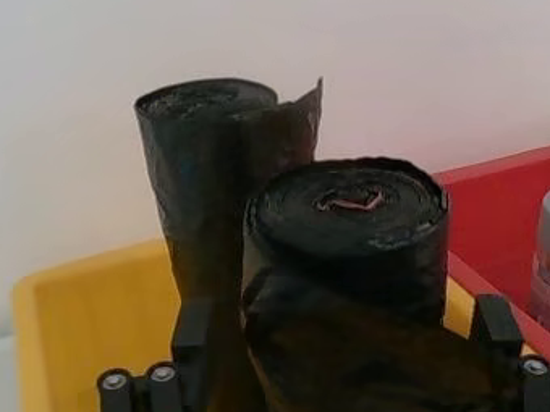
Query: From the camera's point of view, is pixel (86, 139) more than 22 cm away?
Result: Yes.
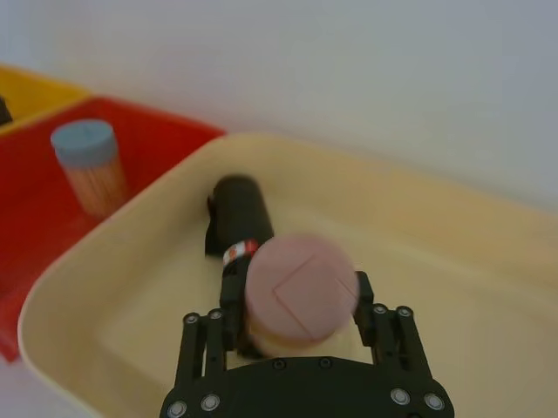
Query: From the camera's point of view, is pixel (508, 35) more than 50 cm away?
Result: No.
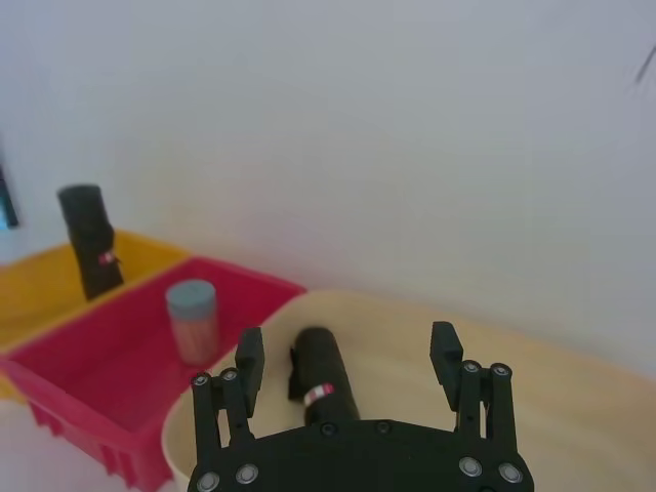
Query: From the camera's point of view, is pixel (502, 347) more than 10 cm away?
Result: Yes.
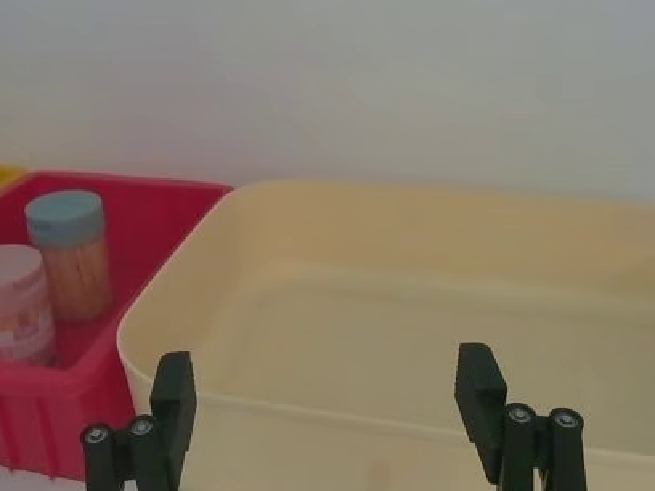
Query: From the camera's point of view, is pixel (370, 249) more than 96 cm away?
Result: No.
